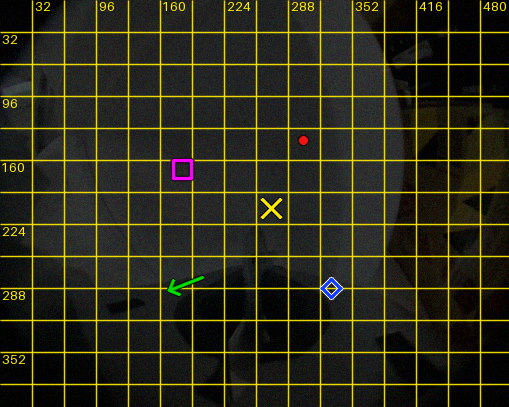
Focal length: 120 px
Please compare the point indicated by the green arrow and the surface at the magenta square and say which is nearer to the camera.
the point indicated by the green arrow

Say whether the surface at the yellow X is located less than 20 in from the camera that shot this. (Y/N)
Y

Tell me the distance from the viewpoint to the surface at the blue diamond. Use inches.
approx. 2.3 in

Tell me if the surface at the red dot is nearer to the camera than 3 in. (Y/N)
N

